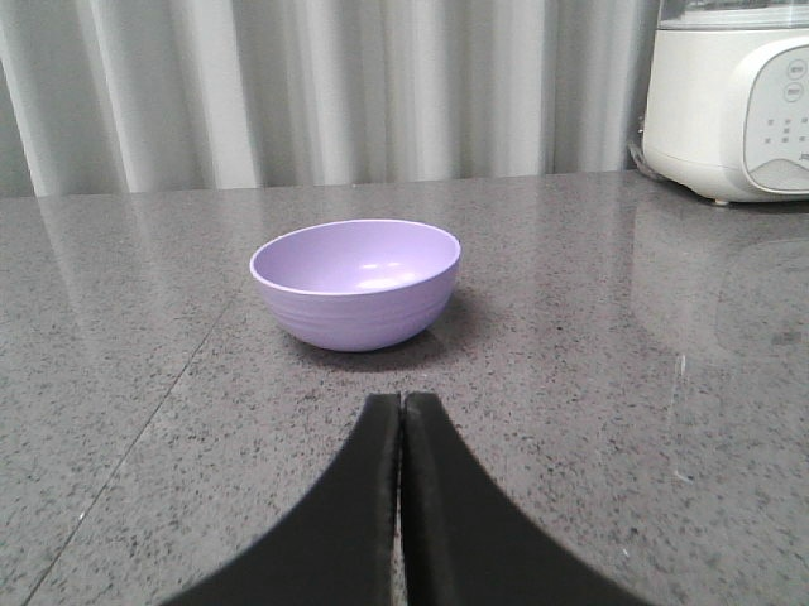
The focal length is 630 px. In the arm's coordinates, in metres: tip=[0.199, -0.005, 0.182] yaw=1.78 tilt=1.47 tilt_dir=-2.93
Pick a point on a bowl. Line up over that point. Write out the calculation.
Bowl: at (360, 302)
Spot straight below the gripper: below the picture
Gap right in the picture ≈ -0.025 m
Gap up in the picture ≈ 0.202 m
Picture right, in the arm's axes = (cos(yaw), sin(yaw)) = (cos(1.78), sin(1.78)) = (-0.208, 0.978)
Picture up, in the arm's axes = (-sin(yaw), cos(yaw)) = (-0.978, -0.208)
Move = gap right * picture right + gap up * picture up = -0.025 * (-0.208, 0.978) + 0.202 * (-0.978, -0.208) = (-0.192, -0.066) m
Target = tip + move = (0.199, -0.005) + (-0.192, -0.066) = (0.007, -0.071) m
Length of the move = sqrt((-0.192)^2 + (-0.066)^2) = 0.203 m
Lined up already (within 0.02 m)? 0.203 >= 0.02, so no
